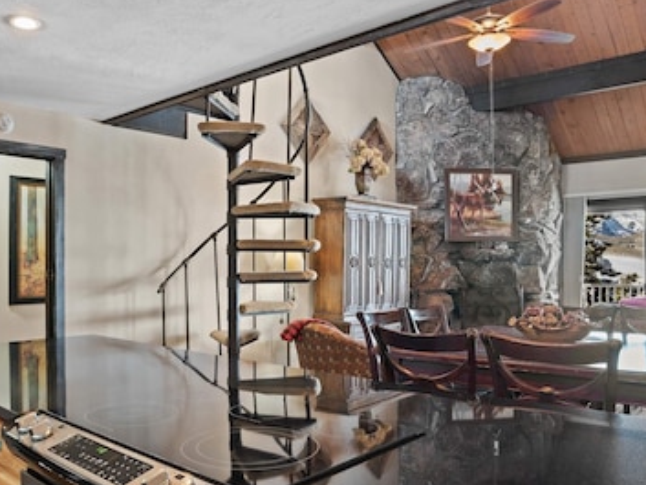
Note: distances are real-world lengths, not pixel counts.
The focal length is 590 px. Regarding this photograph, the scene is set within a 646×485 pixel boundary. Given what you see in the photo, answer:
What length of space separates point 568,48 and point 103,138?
508 cm

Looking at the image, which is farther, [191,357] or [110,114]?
[110,114]

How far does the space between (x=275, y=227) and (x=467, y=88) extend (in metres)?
3.59

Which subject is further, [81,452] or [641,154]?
[641,154]

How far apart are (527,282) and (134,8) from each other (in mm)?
6424

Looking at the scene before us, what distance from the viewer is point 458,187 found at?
7580 mm

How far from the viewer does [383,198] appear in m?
7.67

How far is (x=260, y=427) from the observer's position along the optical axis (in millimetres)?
1442

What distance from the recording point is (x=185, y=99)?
3766mm

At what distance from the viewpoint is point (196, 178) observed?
5057 mm

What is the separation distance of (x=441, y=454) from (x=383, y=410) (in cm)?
36

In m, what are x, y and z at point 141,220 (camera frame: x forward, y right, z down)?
(4.66, -1.47, -0.18)

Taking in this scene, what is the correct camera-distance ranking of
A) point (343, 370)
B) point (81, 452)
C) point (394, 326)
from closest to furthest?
point (81, 452) < point (343, 370) < point (394, 326)

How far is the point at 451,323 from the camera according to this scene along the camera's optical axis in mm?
7867

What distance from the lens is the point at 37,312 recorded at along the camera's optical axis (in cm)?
508

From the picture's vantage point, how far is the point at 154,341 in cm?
478

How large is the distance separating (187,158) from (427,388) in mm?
2952

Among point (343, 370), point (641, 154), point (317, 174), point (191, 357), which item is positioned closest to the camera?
point (191, 357)

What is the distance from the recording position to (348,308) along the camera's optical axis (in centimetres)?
615

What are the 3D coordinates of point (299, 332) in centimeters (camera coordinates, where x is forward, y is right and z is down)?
(385, -16, 58)

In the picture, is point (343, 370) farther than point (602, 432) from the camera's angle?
Yes

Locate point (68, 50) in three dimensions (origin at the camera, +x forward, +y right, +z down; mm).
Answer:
(2896, -1287, -969)

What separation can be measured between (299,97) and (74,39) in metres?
3.72
